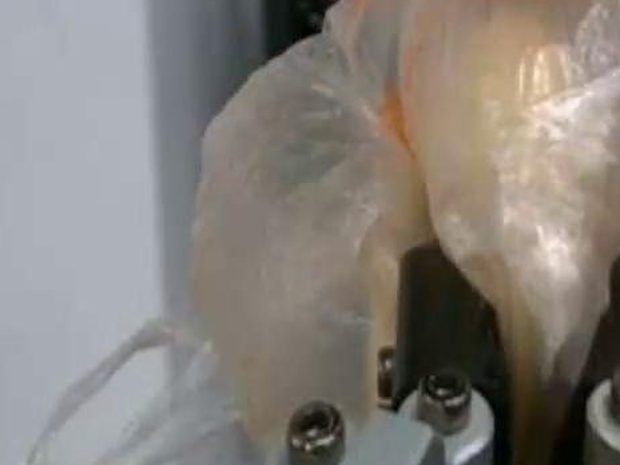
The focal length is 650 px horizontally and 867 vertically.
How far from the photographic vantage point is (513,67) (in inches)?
4.47

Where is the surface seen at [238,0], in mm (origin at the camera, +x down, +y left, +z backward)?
(-219, 85, -852)

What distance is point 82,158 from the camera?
0.72 metres

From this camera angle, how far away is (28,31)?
0.73 meters

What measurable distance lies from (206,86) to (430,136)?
683 millimetres

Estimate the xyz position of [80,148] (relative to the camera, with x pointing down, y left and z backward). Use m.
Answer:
(-0.064, 0.225, -0.718)

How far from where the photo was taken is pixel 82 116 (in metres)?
0.71

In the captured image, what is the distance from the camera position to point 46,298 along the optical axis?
0.74 m

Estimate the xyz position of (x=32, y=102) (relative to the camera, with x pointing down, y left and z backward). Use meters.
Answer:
(-0.100, 0.275, -0.732)

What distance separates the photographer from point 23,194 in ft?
2.43

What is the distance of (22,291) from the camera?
29.38 inches

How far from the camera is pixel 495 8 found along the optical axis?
0.393ft

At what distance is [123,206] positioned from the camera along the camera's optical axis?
70.6 centimetres
